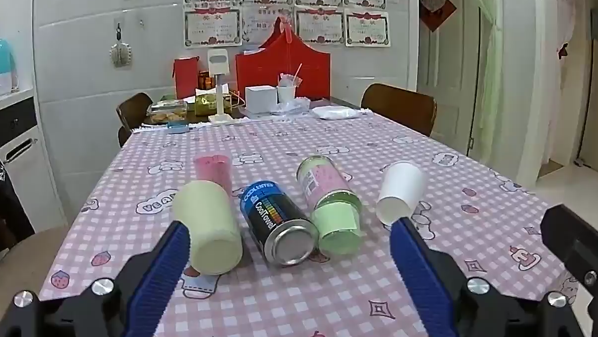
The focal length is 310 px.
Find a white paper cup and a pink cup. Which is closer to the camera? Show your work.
White paper cup: pixel (403, 187), depth ≈ 40.4 cm
Pink cup: pixel (212, 167), depth ≈ 46.1 cm
Depths: 40.4 < 46.1
Answer: white paper cup
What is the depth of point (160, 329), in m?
0.234
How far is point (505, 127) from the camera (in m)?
1.989
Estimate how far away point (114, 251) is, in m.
0.339
